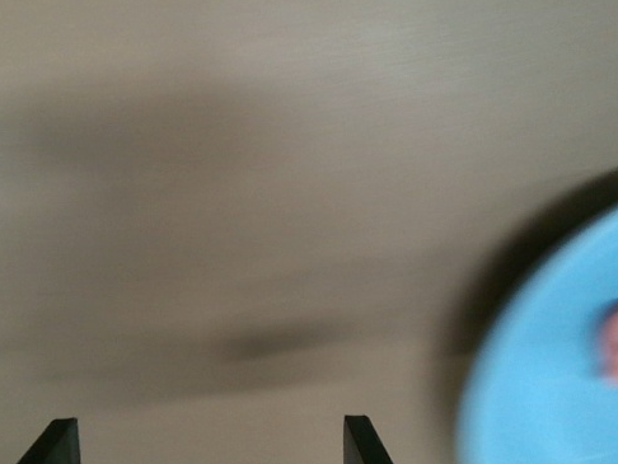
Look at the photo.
[request] What depth does the camera see the blue plate at pixel 552,402 at?
A: 618 millimetres
B: 206 millimetres
C: 357 millimetres
D: 119 millimetres
[reply] B
[request] The gripper needs to line up with the blue plate at pixel 552,402; what side-to-side move does that take?
A: 142 millimetres to the left
B: 142 millimetres to the right
[reply] B
